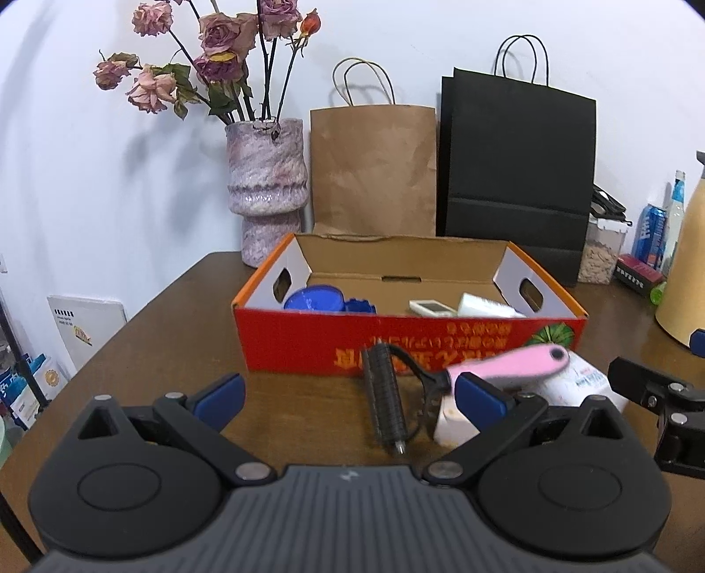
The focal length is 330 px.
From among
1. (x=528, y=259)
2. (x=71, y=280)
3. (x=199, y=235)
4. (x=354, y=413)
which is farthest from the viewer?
(x=71, y=280)

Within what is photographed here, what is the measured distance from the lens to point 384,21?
16.64 inches

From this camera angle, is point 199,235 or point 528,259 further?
point 199,235

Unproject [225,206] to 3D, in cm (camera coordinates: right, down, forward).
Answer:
(-24.9, -17.4, 60.5)

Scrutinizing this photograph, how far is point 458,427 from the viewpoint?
0.686ft

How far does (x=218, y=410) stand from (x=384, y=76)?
562 millimetres

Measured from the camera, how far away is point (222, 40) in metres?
0.288

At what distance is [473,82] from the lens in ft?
1.245

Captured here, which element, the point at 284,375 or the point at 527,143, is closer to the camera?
the point at 284,375

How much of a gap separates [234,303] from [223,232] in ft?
1.360

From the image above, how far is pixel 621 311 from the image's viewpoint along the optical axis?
396 mm

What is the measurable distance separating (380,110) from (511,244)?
0.935 ft

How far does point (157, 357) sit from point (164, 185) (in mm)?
451

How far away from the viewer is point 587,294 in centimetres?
44.9

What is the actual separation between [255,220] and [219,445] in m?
0.468

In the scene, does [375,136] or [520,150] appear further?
[375,136]

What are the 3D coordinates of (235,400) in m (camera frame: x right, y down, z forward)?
(-0.047, 0.044, 0.124)

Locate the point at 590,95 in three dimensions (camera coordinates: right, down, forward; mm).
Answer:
(469, -389, 423)

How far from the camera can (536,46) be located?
1.315ft

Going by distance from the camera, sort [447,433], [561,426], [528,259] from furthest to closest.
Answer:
[528,259] → [447,433] → [561,426]

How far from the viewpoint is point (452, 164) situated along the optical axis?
0.430 m

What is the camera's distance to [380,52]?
1.482 feet

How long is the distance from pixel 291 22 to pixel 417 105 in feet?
0.881
